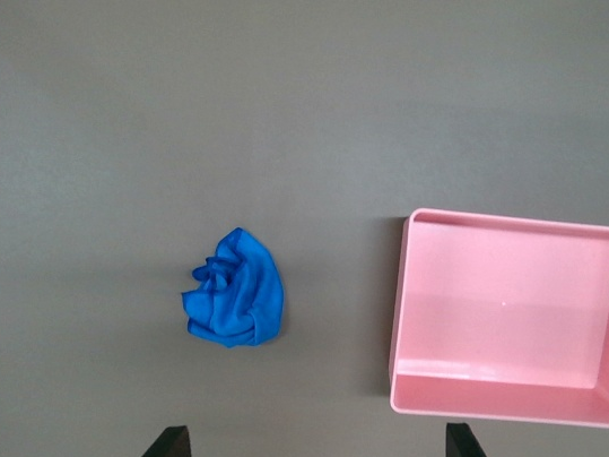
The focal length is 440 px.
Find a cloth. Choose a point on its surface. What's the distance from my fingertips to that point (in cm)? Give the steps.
Where the fingertips would meet: pixel (318, 432), depth ≈ 16.4 cm
Cloth: pixel (235, 308), depth ≈ 55.7 cm
Ahead = object depth − fingertip depth = 55.7 − 16.4 = 39.3 cm
Right of the fingertips ≈ -13.1 cm
Down from the fingertips ≈ -1.5 cm
Total distance = √(ahead² + right² + down²) = √(39.3² + (-13.1)² + (-1.5)²) = 41.5 cm
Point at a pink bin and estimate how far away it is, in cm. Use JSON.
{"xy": [529, 319], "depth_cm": 61.3}
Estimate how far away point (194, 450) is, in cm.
63.4
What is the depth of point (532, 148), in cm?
58.1
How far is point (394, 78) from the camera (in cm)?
56.5
